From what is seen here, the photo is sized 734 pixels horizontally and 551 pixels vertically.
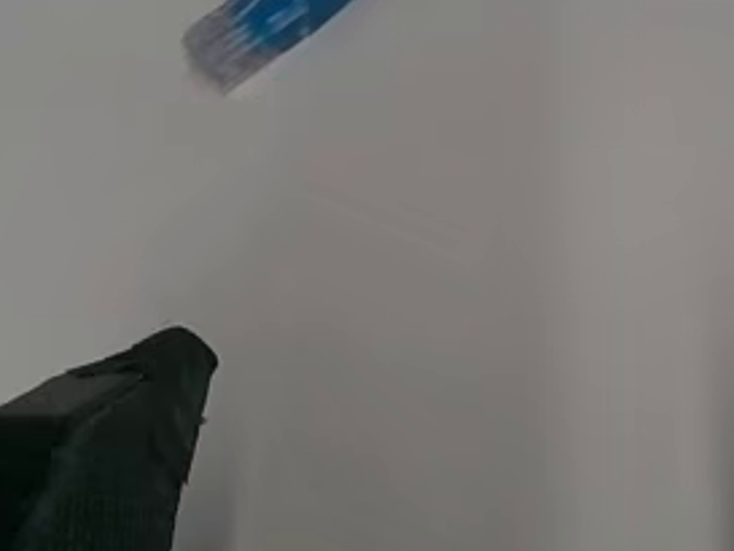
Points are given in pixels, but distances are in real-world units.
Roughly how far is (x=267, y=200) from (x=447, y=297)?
3.5 cm

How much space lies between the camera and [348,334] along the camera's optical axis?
0.165 meters

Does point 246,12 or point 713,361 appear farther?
point 246,12

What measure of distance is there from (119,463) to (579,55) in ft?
0.418

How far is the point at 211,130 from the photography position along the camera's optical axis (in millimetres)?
186

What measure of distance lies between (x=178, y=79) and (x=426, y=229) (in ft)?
0.178

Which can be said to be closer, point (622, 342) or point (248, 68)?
point (622, 342)

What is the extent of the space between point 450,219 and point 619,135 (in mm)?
32

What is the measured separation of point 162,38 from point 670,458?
11.6 cm

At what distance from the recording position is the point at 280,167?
0.181m

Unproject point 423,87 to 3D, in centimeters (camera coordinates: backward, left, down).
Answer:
(-18.5, -1.0, -3.3)

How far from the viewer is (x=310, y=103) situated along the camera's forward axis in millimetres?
186

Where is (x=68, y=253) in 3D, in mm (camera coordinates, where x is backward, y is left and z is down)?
(-178, 48, -3)

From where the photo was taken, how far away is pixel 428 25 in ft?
0.624

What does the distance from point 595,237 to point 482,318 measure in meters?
0.023

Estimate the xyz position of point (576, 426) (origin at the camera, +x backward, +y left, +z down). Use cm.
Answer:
(-15.4, -3.1, 2.2)

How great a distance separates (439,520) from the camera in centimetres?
14.9

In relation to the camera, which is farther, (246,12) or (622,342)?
(246,12)

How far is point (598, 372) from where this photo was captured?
0.157 meters

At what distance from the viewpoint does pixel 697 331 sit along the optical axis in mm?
158

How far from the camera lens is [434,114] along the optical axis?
182 mm
